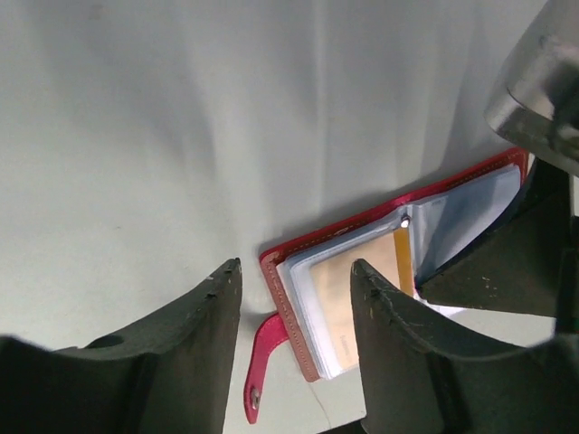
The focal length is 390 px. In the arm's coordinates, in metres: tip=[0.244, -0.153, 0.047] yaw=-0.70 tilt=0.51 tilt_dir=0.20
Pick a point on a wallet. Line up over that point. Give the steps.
Wallet: pixel (412, 232)
Spot straight below the gripper: (267, 220)
Offset right in the picture ≈ 0.079 m
Offset up in the picture ≈ -0.020 m
Picture right, in the arm's axes = (cos(yaw), sin(yaw)) = (cos(-0.70), sin(-0.70)) = (0.765, -0.644)
Picture up, in the arm's axes = (-sin(yaw), cos(yaw)) = (0.644, 0.765)
Move = offset right · picture right + offset up · picture up = 0.079 · (0.765, -0.644) + (-0.020) · (0.644, 0.765) = (0.048, -0.066) m
New position = tip + move = (0.244, -0.153) + (0.048, -0.066) = (0.292, -0.219) m
Distance to move = √(0.048² + (-0.066)²) = 0.082 m
Lined up before moving (within 0.02 m)? 0.082 ≥ 0.02, so no
